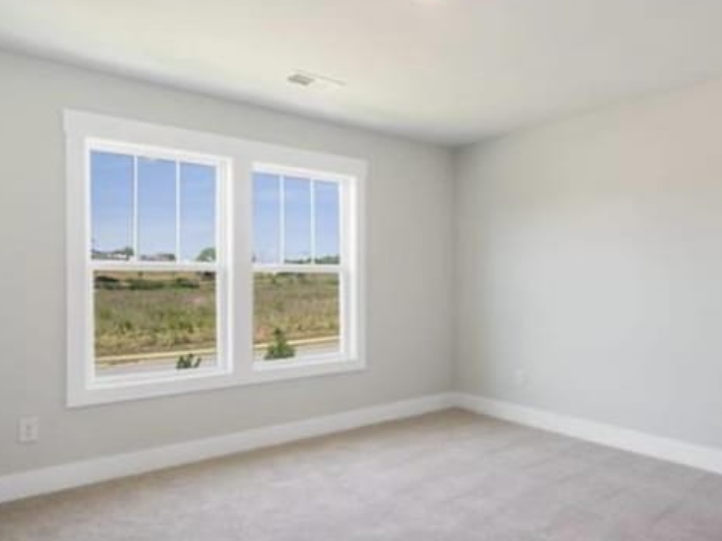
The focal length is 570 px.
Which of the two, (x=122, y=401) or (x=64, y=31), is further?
(x=122, y=401)

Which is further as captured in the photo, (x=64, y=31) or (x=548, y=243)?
(x=548, y=243)

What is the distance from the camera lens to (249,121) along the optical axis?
4.12 metres

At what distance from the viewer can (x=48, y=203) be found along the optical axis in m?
3.30

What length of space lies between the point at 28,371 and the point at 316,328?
2090 millimetres

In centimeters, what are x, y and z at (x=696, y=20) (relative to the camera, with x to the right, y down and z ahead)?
(164, -122, 273)

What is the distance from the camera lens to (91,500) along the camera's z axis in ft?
10.3

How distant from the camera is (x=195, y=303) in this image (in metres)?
4.01

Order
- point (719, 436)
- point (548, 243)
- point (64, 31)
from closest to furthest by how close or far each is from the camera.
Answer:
1. point (64, 31)
2. point (719, 436)
3. point (548, 243)

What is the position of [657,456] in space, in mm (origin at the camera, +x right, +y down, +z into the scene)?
(2003, 1256, 3783)

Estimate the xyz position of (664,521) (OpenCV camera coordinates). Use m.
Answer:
(1.52, 1.26, 2.81)

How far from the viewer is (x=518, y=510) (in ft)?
9.71

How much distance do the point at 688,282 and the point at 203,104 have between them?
345cm

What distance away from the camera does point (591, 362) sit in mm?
4250

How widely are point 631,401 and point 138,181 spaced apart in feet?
12.2

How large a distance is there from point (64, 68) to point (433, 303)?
3429 millimetres

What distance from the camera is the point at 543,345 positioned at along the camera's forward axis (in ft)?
15.1

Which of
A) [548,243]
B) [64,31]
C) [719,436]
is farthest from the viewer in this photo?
[548,243]

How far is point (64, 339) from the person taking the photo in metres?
3.33

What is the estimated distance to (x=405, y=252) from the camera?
200 inches

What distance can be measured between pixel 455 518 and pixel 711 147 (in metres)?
2.77

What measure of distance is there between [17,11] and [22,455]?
2.32 m

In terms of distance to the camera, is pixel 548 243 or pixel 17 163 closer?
pixel 17 163
